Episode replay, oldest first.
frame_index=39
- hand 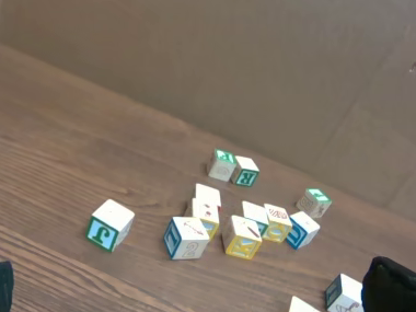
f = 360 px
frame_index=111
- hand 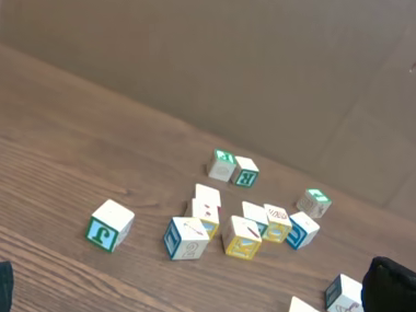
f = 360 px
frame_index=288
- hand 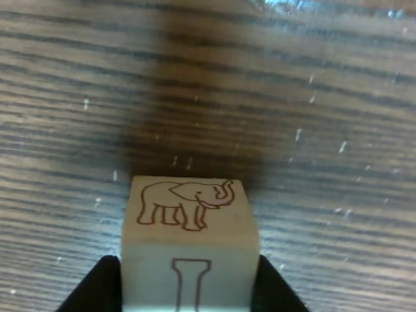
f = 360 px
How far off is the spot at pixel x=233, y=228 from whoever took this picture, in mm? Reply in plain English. The spot at pixel x=233, y=228 is at a depth of 80mm.
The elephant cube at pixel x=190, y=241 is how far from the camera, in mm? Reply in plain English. The camera is separated from the elephant cube at pixel x=190, y=241 by 76mm.
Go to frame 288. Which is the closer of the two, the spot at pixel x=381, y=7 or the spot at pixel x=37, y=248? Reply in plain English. Depth-wise, of the spot at pixel x=381, y=7 and the spot at pixel x=37, y=248, the nearer is the spot at pixel x=381, y=7.
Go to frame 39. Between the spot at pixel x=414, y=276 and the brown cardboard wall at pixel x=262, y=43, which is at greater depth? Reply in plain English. Of the spot at pixel x=414, y=276 and the brown cardboard wall at pixel x=262, y=43, the camera is farther from the brown cardboard wall at pixel x=262, y=43.
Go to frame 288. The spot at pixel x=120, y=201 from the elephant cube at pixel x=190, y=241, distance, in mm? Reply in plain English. The real-world distance between the spot at pixel x=120, y=201 and the elephant cube at pixel x=190, y=241 is approximately 40mm.
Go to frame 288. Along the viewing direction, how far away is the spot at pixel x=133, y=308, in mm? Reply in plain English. The camera is separated from the spot at pixel x=133, y=308 by 80mm.
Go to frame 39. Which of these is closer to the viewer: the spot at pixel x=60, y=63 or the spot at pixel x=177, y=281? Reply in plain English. The spot at pixel x=60, y=63 and the spot at pixel x=177, y=281 differ in depth, and the closer of them is the spot at pixel x=177, y=281.
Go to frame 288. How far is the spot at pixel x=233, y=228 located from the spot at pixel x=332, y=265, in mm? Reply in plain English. The spot at pixel x=233, y=228 and the spot at pixel x=332, y=265 sit about 54mm from each other.
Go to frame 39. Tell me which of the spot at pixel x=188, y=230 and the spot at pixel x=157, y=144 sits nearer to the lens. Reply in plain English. The spot at pixel x=188, y=230 and the spot at pixel x=157, y=144 differ in depth, and the closer of them is the spot at pixel x=188, y=230.
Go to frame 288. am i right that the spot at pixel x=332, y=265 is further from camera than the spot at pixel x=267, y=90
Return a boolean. true
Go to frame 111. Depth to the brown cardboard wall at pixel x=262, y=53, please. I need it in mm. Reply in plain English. The photo places the brown cardboard wall at pixel x=262, y=53 at a depth of 577mm.
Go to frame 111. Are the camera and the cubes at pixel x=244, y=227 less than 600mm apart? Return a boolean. true
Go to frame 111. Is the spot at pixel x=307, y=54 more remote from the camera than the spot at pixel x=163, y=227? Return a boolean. true
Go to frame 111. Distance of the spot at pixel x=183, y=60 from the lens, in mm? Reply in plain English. The depth at the spot at pixel x=183, y=60 is 604mm.
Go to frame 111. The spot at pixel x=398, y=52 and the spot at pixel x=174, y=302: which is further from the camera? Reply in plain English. Of the spot at pixel x=398, y=52 and the spot at pixel x=174, y=302, the camera is farther from the spot at pixel x=398, y=52.
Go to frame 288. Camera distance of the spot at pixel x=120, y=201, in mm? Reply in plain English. From the lens, the spot at pixel x=120, y=201 is about 109mm away.
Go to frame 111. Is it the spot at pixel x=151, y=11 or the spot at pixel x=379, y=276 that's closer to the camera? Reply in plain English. Of the spot at pixel x=151, y=11 and the spot at pixel x=379, y=276, the camera is closer to the spot at pixel x=379, y=276.
